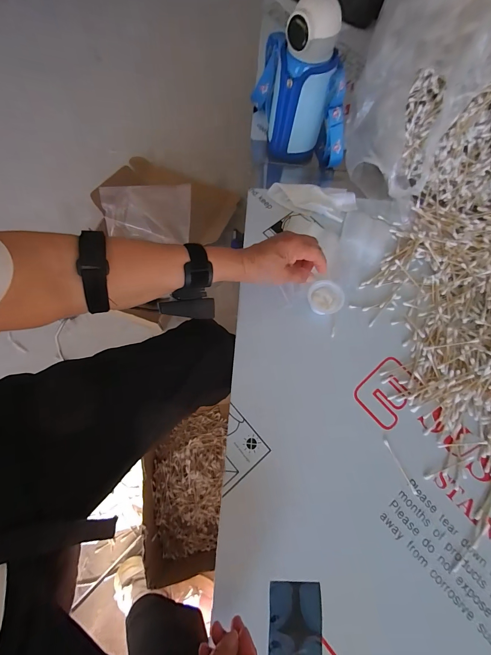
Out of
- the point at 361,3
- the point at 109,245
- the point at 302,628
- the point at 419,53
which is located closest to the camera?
the point at 109,245

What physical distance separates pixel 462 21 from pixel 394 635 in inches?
30.24

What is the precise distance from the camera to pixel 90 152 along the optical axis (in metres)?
1.852

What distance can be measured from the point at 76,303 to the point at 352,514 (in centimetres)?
40.4

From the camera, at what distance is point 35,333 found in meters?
0.899

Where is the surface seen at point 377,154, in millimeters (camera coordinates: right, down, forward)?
(202, -264, 458)

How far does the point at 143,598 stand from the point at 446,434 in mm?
625

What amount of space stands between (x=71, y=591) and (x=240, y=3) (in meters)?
1.899

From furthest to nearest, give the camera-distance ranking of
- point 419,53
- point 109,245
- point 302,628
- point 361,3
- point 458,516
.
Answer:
point 361,3
point 419,53
point 458,516
point 302,628
point 109,245

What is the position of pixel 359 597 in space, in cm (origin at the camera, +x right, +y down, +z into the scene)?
(13.3, 31.5, 35.0)

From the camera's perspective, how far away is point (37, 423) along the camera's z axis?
0.369 m

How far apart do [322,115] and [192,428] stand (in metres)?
0.739

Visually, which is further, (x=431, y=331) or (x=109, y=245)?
(x=431, y=331)

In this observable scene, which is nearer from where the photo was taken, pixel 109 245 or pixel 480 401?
pixel 109 245

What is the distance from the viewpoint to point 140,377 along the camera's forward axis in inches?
16.69

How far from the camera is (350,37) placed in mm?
742

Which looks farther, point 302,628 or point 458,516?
point 458,516

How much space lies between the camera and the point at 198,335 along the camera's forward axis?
449 millimetres

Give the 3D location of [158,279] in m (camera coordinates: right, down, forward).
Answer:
(-0.094, -0.052, 0.325)

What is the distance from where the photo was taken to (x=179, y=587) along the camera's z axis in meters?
0.647

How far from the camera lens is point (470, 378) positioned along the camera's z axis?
1.377 feet

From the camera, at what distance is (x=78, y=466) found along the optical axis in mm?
365

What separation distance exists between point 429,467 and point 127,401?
415mm
